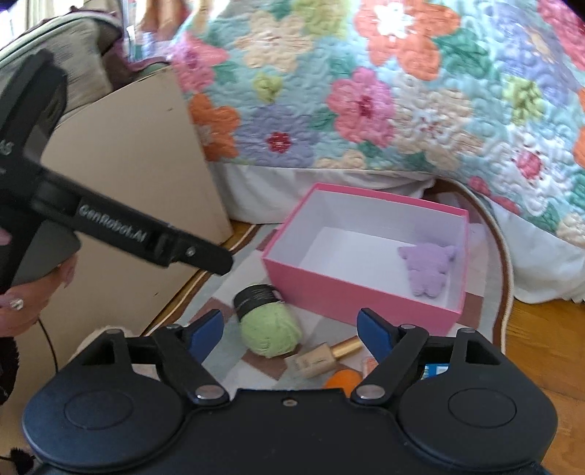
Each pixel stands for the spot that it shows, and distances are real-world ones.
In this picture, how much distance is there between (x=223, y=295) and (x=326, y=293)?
8.24 inches

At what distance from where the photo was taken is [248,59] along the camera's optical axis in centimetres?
41.7

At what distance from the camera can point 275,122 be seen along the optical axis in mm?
480

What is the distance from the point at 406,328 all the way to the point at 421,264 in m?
0.37

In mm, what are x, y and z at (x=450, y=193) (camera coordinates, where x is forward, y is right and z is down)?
(437, 299, -113)

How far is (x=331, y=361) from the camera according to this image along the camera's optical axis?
342mm

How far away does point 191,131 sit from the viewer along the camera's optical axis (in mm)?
433

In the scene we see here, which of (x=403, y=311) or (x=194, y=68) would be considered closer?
(x=403, y=311)

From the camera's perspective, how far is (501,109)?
0.767 ft

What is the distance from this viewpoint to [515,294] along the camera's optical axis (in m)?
0.36

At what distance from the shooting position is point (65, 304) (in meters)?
0.32

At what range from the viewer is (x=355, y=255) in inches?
19.66

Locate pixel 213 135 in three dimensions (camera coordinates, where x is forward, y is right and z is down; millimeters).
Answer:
(503, -156, -241)

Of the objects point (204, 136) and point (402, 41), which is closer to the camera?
point (402, 41)

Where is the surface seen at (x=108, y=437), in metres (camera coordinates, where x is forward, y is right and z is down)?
(0.036, -0.036, 0.036)

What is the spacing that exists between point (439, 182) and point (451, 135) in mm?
150

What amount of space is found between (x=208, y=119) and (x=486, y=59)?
19.29 inches

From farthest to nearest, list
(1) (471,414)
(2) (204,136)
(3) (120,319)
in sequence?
(2) (204,136)
(3) (120,319)
(1) (471,414)

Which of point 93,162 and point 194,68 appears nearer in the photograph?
point 93,162

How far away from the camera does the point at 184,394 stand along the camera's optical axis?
56 millimetres

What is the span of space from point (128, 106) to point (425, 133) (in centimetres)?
45.3

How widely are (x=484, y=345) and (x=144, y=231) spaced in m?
0.15

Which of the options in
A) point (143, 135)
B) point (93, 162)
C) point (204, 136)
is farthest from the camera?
point (204, 136)
